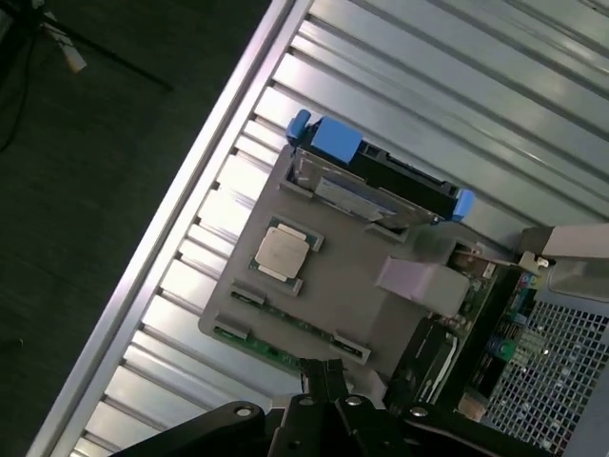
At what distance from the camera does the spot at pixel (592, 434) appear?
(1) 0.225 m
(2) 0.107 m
1
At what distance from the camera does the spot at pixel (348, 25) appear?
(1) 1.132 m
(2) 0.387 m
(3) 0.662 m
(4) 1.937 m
2
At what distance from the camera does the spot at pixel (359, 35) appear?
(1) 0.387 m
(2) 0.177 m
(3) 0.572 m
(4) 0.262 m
1
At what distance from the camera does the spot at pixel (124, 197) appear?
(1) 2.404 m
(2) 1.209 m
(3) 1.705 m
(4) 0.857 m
2
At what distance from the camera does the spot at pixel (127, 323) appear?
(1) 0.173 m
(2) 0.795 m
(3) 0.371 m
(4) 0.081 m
3
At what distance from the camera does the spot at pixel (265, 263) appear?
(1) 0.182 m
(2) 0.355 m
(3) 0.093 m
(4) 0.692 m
2
